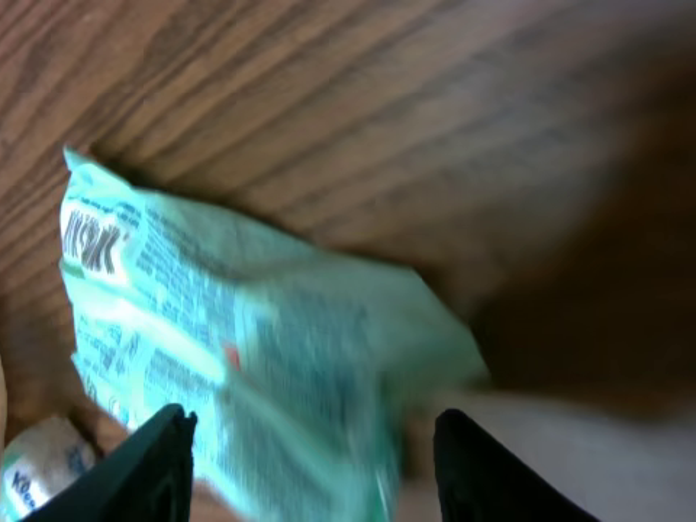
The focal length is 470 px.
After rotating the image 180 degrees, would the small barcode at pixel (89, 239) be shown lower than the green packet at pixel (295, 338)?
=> Yes.
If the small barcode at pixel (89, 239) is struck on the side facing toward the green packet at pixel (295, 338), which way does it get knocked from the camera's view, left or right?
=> Left.
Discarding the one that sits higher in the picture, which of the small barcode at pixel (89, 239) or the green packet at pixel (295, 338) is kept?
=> The green packet.
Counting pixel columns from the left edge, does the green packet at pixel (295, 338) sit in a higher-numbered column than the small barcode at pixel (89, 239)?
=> Yes.
